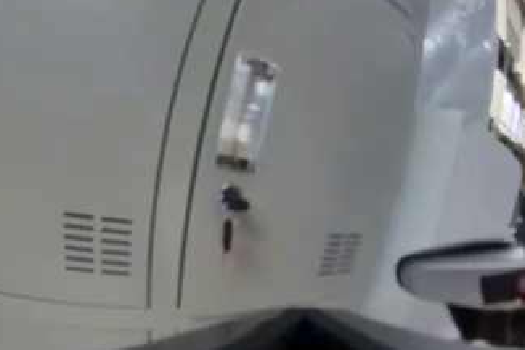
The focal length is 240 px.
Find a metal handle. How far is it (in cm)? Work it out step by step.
Location: (246, 114)
Endpoints: (225, 108), (269, 118)
Size in the image = √((269 - 225)² + (118 - 108)²) = 45 px
Real size ≈ 4.4 cm
Distance = focal length × real size / size in the image = 240 × 4.4 / 45 = 23.5 cm
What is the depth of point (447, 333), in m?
0.546
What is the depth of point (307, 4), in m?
0.230
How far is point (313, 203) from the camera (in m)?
0.291
